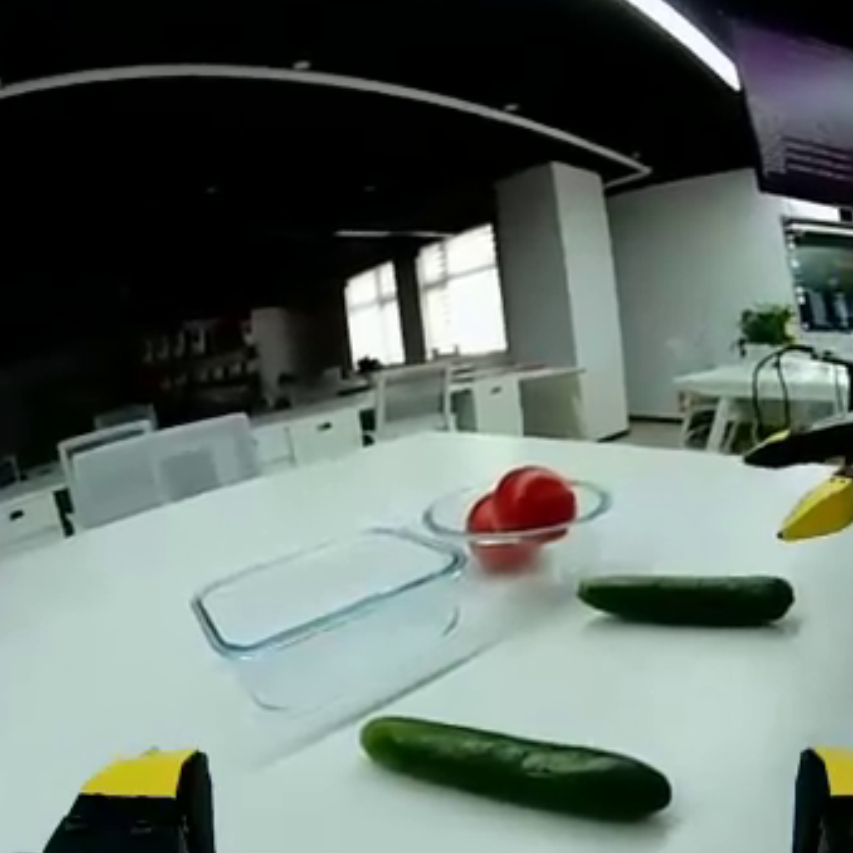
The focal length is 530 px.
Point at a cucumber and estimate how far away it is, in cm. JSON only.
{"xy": [592, 783], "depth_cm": 20.2}
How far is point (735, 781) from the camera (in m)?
0.214
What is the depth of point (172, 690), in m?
0.331
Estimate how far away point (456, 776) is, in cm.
23.0
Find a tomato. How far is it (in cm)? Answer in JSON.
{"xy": [537, 499], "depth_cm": 41.2}
